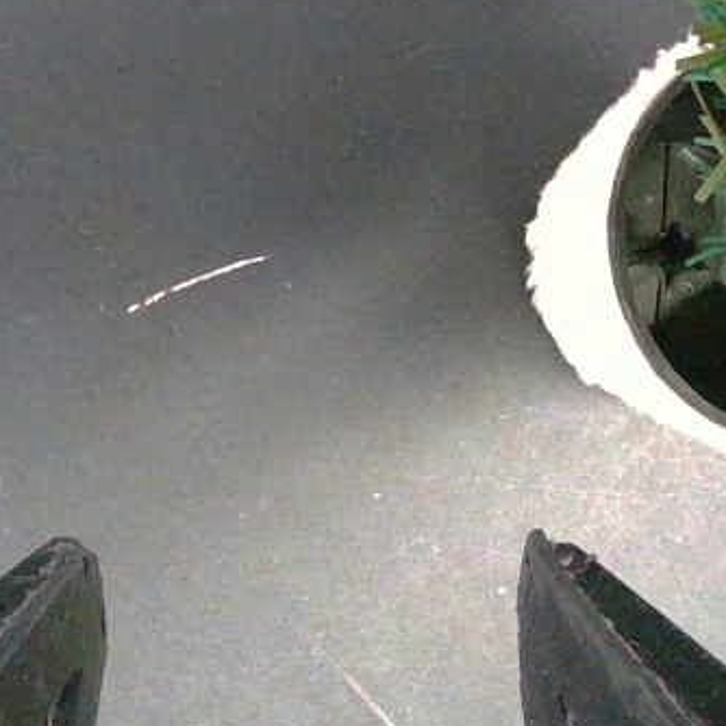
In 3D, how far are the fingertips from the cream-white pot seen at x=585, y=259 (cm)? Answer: 13.0 centimetres
